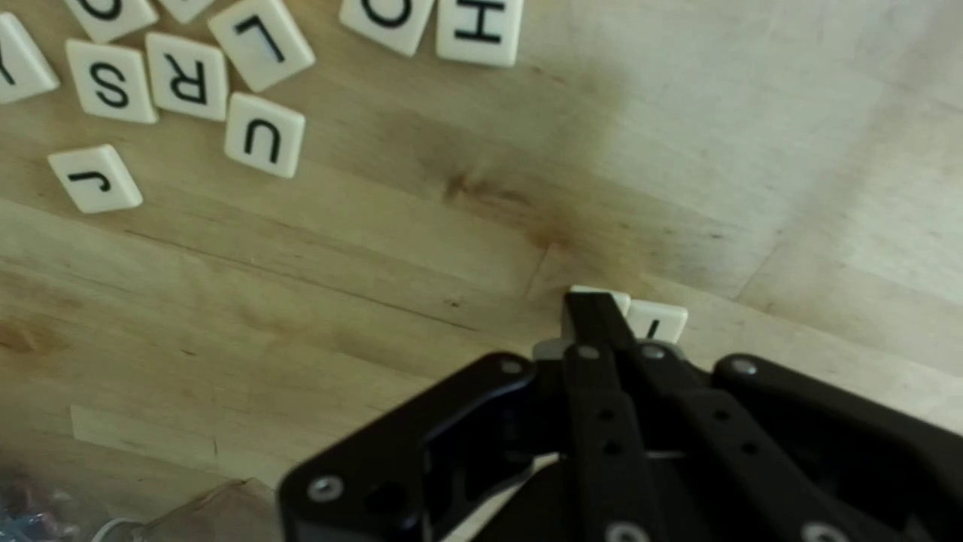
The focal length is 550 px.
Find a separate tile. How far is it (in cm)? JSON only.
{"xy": [265, 126], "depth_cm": 14.4}
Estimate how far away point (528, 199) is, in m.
0.155
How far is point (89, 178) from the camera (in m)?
0.156
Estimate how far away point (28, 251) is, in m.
0.179
